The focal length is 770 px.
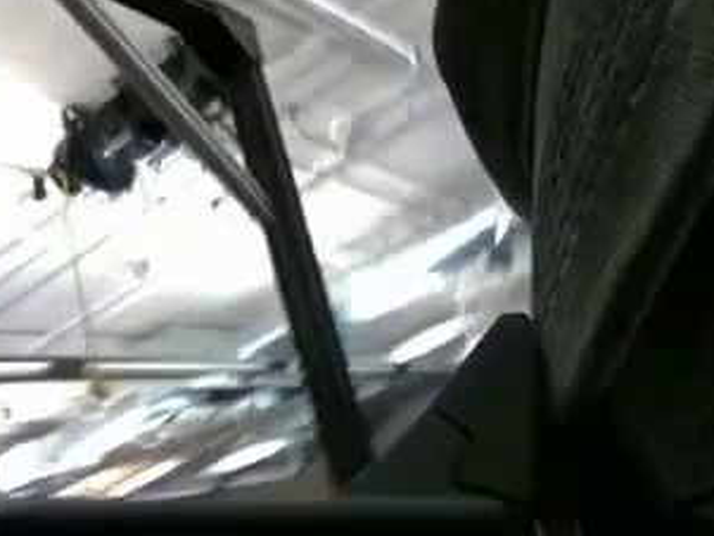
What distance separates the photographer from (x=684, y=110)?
74mm

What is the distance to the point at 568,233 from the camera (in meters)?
0.09

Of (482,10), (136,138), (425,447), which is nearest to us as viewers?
(425,447)

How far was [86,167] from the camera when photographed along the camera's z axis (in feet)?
9.66

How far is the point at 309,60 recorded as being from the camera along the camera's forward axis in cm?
294.0

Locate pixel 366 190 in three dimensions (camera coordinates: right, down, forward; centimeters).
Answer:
(5.8, -39.0, 385.1)

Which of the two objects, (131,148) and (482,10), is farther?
(131,148)

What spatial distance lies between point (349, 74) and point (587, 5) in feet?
10.13

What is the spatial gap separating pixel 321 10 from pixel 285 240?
85.48 inches

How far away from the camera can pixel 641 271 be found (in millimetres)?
78

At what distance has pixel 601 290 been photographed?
0.267ft

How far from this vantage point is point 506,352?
8.7 cm

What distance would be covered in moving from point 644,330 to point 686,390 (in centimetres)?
1.2

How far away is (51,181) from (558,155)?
10.312 feet

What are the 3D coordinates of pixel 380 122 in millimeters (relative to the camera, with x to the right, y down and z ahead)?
(113, -656, 3405)

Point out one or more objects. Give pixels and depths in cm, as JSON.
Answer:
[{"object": "grey hat", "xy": [651, 65], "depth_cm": 7.8}]

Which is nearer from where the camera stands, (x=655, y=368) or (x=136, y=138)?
(x=655, y=368)

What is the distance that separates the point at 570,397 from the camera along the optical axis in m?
0.09
